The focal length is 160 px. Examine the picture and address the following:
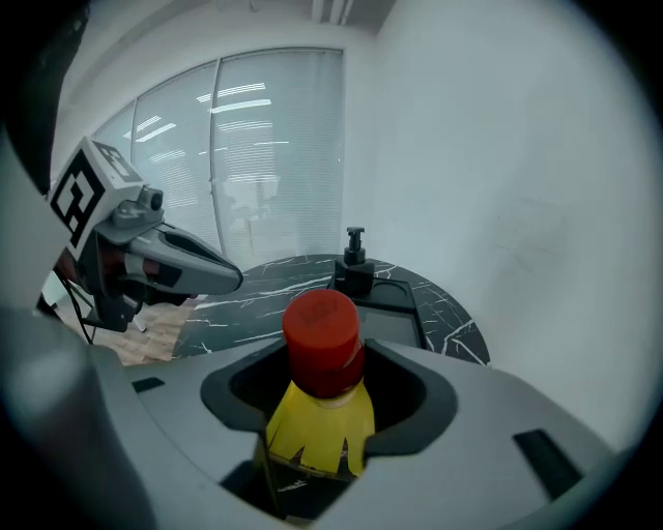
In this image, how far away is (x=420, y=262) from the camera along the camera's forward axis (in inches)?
25.63

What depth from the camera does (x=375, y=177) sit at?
39.82 inches

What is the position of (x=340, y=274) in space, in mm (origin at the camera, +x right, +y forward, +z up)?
(20, 341, -27)

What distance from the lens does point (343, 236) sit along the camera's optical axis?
1.380m

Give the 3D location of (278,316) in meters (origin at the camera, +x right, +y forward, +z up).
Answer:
(-0.134, 0.372, -0.136)

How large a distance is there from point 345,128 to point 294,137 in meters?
0.413

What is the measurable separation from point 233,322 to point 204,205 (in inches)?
52.59

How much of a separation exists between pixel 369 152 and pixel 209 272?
126.4 cm

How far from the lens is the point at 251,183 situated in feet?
3.628

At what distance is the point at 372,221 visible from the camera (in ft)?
3.564

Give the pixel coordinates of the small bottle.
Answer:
[322,414]

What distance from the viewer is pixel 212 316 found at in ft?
1.135

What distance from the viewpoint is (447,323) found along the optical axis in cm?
34.2

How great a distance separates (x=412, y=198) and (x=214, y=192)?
1.470m

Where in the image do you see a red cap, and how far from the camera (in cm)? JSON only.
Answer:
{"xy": [324, 329], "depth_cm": 7.1}

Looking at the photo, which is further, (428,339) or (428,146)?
(428,146)

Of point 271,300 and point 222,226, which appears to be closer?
point 271,300

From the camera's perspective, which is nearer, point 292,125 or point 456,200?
point 456,200

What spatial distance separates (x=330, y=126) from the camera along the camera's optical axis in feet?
3.292
